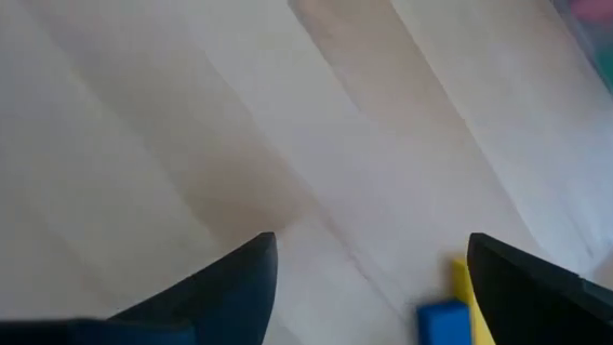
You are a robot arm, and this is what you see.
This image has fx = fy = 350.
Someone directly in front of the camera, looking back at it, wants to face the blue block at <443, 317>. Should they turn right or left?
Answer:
left
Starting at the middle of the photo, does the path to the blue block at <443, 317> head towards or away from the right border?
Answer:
towards
